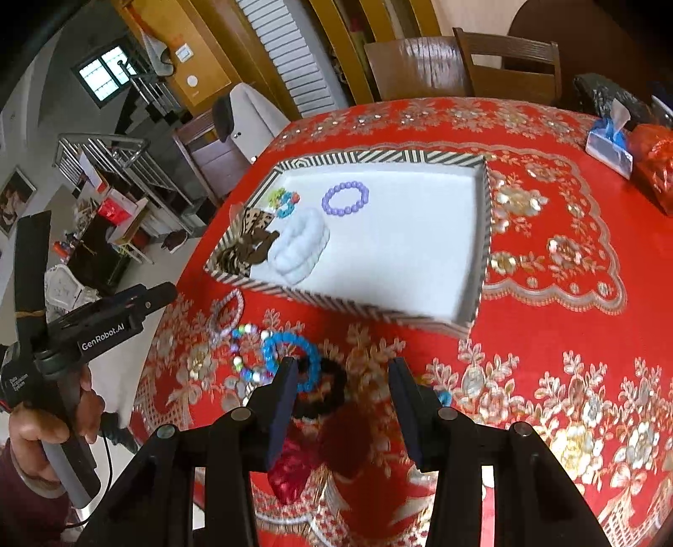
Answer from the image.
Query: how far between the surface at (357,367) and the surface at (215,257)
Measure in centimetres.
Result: 21.8 centimeters
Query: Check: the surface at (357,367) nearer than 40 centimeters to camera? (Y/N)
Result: Y
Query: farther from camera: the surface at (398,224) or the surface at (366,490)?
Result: the surface at (398,224)
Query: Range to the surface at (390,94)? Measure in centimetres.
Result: 76.4 centimeters
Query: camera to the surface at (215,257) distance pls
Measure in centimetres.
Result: 29.8 centimeters
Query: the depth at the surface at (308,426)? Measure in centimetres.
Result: 21.1 centimeters
